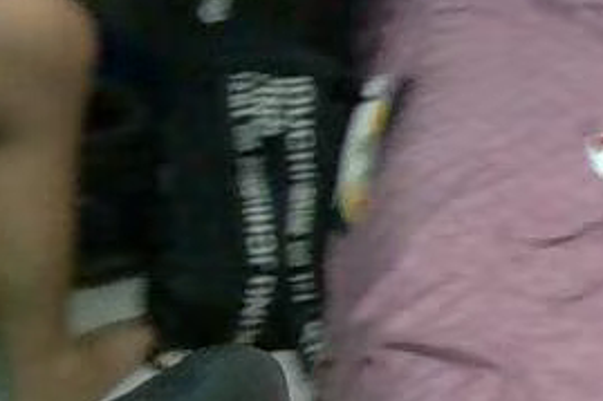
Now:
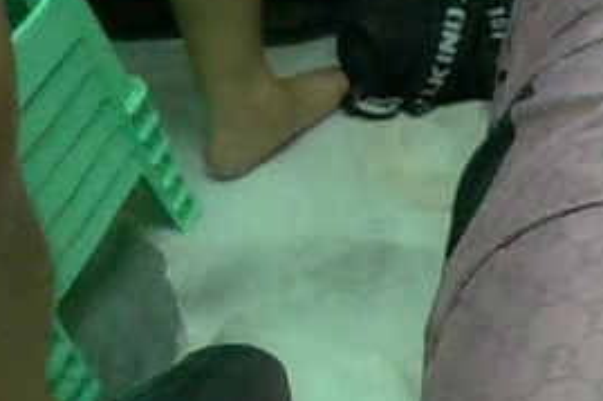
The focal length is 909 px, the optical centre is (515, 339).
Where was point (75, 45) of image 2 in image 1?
out of view
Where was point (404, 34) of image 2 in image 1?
[210, 298]
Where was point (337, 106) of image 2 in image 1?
[142, 364]
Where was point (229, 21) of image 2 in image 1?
[35, 311]
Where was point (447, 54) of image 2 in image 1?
[253, 317]
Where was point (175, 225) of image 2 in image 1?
out of view
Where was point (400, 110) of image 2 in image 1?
hidden
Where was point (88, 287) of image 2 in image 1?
out of view
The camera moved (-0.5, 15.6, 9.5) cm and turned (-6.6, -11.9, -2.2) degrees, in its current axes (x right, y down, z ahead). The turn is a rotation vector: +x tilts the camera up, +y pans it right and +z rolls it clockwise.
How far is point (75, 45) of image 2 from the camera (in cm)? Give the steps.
Same point in image 1: out of view, so can't triangulate
Depth ~ 77.5 cm
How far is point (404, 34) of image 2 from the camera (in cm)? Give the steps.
Same point in image 1: (210, 298)
Lens distortion: small
Without the rotation = (210, 298) rotated by (6.6, 11.9, 2.2) degrees = (410, 188)
Parallax in y = 188 - 34 = 154 px
Pixels from centre = 188 - 339 = -151 px
Depth = (focal length * move down - pixels from centre * move ahead) / parallax = (909 * 15.6 - (-151) * 9.5) / 154 = (14180.4 - (-1434.5)) / 154 = 15614.9 / 154 = 101.4 cm
